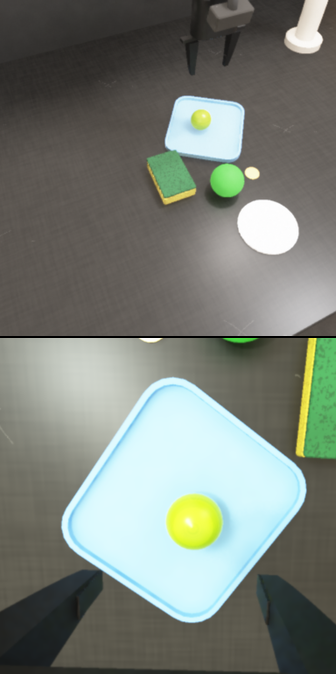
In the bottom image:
**Question:** Depth to the tray at x=169, y=466, please. (in cm)
**Answer:** Around 25.9 cm.

**Question:** Is the gap between the camera and pixel x=220, y=477 smaller than 50 cm? True or false?
**Answer:** True.

**Question:** I want the one farther from the camera, pixel x=225, y=443 or pixel x=101, y=655.
**Answer:** Pixel x=101, y=655.

**Question:** Tell me if the ball at x=194, y=522 is nearer to the camera than 10 cm. True or false?
**Answer:** False.

**Question:** Now find how far the ball at x=194, y=522 is from the tray at x=169, y=466. (in cm)
**Answer:** Around 5.9 cm.

**Question:** What's the camera depth reading for pixel x=62, y=346? (in cm)
**Answer:** Around 25.6 cm.

**Question:** Length of the straight line joining pixel x=225, y=443 and pixel x=249, y=562? (in cm)
**Answer:** Around 9.7 cm.

